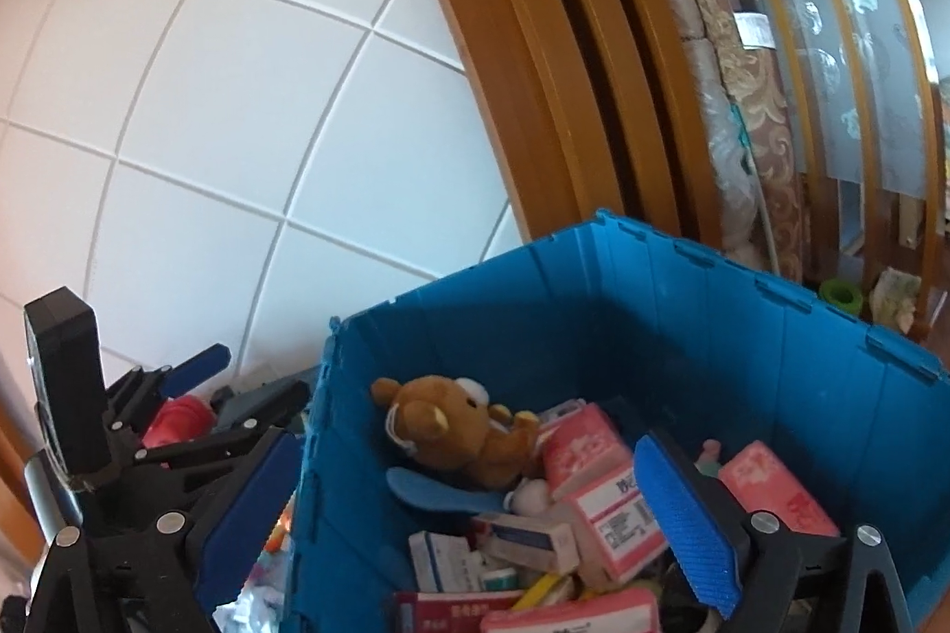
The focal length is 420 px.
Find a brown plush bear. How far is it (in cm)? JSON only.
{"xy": [443, 422], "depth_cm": 43.9}
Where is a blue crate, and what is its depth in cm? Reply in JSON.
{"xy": [607, 307], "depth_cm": 58.9}
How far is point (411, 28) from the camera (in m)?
0.70
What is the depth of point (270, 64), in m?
0.65
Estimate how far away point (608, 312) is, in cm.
59.0
